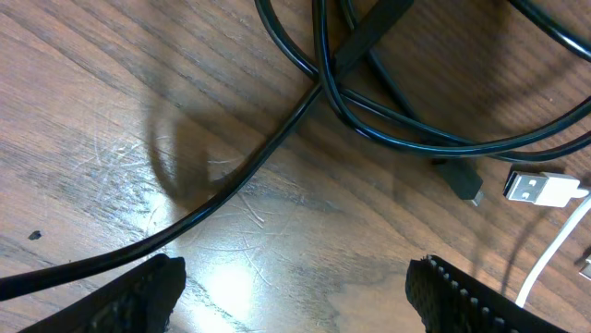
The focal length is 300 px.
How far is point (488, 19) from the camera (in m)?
0.109
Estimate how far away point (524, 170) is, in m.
0.126
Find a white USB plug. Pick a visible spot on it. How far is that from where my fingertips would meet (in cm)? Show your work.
Where the fingertips would meet: pixel (294, 273), depth ≈ 9.5 cm
White USB plug: pixel (545, 189), depth ≈ 12.4 cm
Ahead = object depth - fingertip depth = 12.4 - 9.5 = 2.9 cm
Right of the fingertips ≈ 10.4 cm
Down from the fingertips ≈ -2.4 cm
Distance = √(ahead² + right² + down²) = √(2.9² + 10.4² + (-2.4)²) = 11.1 cm
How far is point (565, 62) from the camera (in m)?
0.116
